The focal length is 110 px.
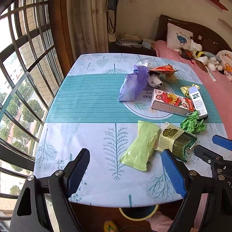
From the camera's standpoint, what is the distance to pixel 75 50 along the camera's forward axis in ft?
2.64

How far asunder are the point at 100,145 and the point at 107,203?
146 mm

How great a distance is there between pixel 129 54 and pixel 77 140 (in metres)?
0.52

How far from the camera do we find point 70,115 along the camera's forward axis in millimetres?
314

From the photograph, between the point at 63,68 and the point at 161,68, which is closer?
the point at 161,68

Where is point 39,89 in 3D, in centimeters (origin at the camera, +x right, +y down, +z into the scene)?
(-50.8, -17.7, 57.6)

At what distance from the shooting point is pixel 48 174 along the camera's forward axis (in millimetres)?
215

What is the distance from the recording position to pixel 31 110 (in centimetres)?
49.4

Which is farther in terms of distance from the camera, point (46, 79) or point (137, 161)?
point (46, 79)

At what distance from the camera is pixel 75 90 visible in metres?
0.38

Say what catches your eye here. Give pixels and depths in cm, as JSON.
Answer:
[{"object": "table", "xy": [85, 135], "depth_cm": 28.0}, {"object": "opened green carton", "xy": [176, 140], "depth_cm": 24.2}, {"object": "yellow-rimmed bin", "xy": [136, 212], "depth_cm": 52.5}, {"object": "light green wrapper", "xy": [140, 144], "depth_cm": 24.4}, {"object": "purple bag", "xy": [133, 85], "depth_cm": 29.6}, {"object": "strawberry box", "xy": [171, 104], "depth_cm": 28.7}]

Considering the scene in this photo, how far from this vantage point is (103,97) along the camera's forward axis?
353 millimetres

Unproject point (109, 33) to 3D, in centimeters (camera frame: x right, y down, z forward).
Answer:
(-8.9, -85.9, 90.4)

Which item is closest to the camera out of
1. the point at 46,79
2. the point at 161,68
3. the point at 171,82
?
the point at 161,68

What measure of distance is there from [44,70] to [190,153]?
0.89 m

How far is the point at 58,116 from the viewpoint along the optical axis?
1.032 feet

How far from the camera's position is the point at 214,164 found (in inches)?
3.42

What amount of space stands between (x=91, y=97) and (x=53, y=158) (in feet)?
0.73
